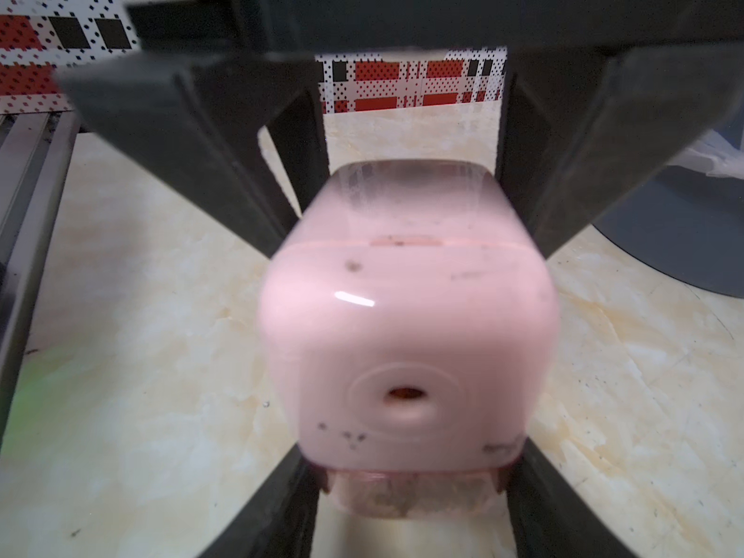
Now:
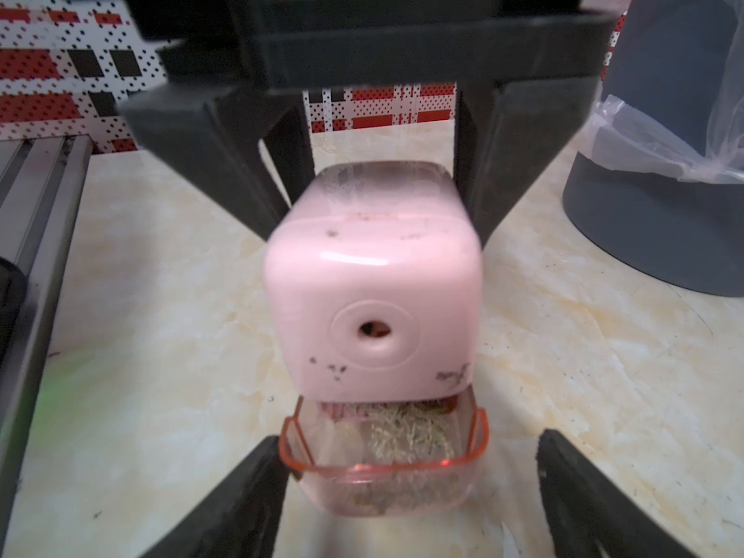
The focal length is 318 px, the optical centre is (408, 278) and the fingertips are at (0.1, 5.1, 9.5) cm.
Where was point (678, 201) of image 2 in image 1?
[700, 196]
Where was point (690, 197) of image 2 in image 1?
[714, 192]
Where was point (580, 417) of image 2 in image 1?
[596, 428]
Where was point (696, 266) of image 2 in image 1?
[717, 267]
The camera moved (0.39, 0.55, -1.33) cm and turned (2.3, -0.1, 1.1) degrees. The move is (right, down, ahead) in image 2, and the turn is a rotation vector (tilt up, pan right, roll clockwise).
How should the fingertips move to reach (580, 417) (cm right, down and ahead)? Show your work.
In image 1: (596, 428)
Lens distortion: small
With the camera's turn undone = (596, 428) rotated by (-2.3, 0.1, -1.1) degrees = (604, 440)
Shift in x = 604 - 580 = 24 px
Pixels from centre = 604 - 408 = 196 px
Depth = (focal length * move right - pixels from centre * move ahead) / shift = (318 * 0.39 - 196 * (-1.33)) / 24 = (124.02 - (-260.68)) / 24 = 384.7 / 24 = 16.0 cm
Right of the camera ~ 8.6 cm
Down from the camera ~ 6.5 cm
Offset = (right, down, depth) - fingertips = (8.6, 6.5, 16.0) - (0.1, 5.1, 9.5) = (8.5, 1.4, 6.5) cm
If I closed now, would that point be between the fingertips? no
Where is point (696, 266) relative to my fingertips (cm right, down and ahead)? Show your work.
In image 1: (717, 267)
Lens distortion: small
With the camera's turn undone = (717, 267) rotated by (-2.3, 0.1, -1.1) degrees = (718, 274)
Shift in x = 718 - 696 = 22 px
Pixels from centre = 718 - 408 = 310 px
Depth = (focal length * move right - pixels from centre * move ahead) / shift = (318 * 0.39 - 310 * (-1.33)) / 22 = (124.02 - (-412.3)) / 22 = 536.32 / 22 = 24.4 cm
Right of the camera = (x - centre x) * depth / focal length = (696 - 408) * 24.4 / 318 = 22.1 cm
Down from the camera = (y - centre y) * depth / focal length = (266 - 278) * 24.4 / 318 = -0.9 cm
Offset = (right, down, depth) - fingertips = (22.1, -0.9, 24.4) - (0.1, 5.1, 9.5) = (22.0, -6.0, 14.9) cm
If I closed now, would that point be between the fingertips? no
